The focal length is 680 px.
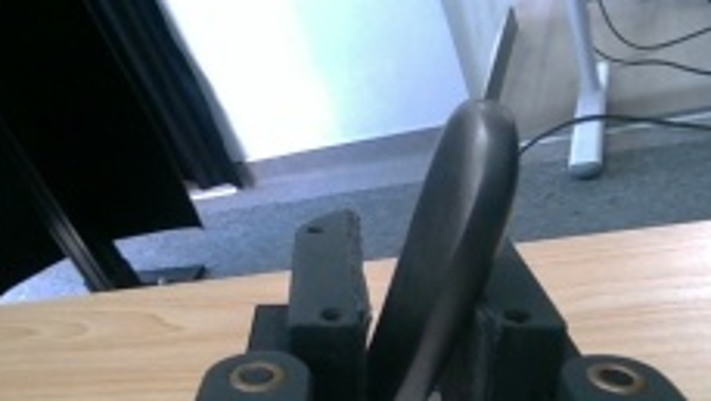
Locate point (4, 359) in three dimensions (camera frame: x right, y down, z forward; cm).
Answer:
(-24.7, 11.1, 46.2)

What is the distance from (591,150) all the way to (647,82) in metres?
0.360

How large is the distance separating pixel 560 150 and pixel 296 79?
0.724 meters

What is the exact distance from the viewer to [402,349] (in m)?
0.084

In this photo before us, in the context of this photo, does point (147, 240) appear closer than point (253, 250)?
No

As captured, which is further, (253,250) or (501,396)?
(253,250)

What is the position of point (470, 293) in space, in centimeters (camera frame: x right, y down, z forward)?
(1.4, 1.1, 8.1)

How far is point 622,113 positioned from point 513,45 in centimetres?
66.0

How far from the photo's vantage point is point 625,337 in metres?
0.291

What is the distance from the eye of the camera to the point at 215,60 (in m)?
1.907

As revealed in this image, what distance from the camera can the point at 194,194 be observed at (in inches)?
83.74

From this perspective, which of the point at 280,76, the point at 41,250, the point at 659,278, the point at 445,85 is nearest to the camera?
the point at 659,278

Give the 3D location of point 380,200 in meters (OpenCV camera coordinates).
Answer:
(0.062, 0.001, 1.733)

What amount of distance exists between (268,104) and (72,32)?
700 millimetres

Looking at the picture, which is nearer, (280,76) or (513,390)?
(513,390)

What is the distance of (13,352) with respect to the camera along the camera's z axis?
46.3 cm

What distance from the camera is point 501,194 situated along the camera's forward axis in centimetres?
8.0

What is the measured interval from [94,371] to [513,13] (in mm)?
2140

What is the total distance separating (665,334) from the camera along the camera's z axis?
0.935 ft

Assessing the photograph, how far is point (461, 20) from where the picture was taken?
1.732m

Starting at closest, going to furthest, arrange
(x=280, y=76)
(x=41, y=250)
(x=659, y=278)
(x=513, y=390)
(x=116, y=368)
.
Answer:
(x=513, y=390) < (x=659, y=278) < (x=116, y=368) < (x=41, y=250) < (x=280, y=76)

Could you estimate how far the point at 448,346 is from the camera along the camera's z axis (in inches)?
3.28

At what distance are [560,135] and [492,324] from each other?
64.90 inches
